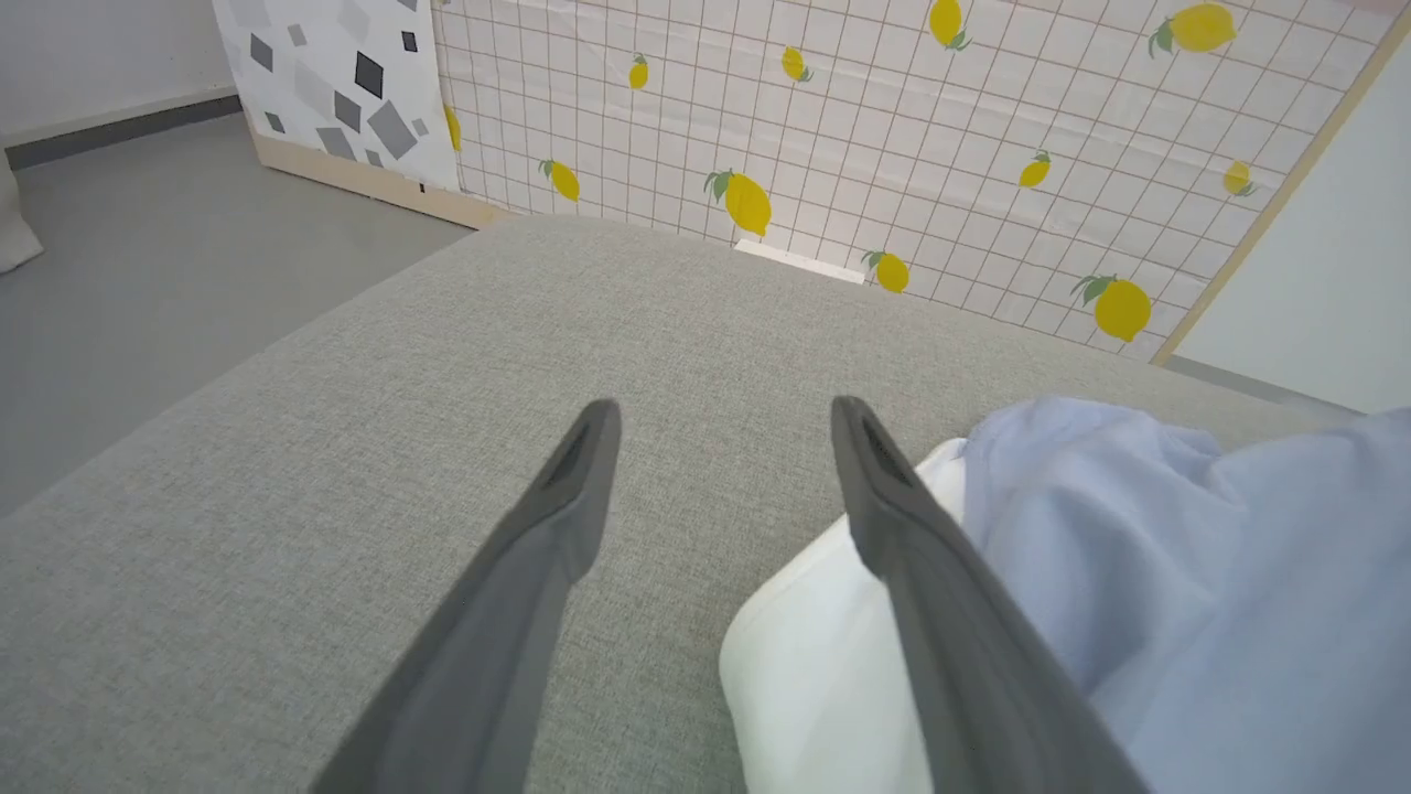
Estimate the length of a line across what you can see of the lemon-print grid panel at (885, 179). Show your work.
Real size ≈ 129.6 cm
Opposite edges: (461, 179), (1285, 179)
Size in the image = 1285 − 461 = 824 px
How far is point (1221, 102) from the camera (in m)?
0.625
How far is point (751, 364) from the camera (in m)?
0.284
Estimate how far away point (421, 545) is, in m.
0.184
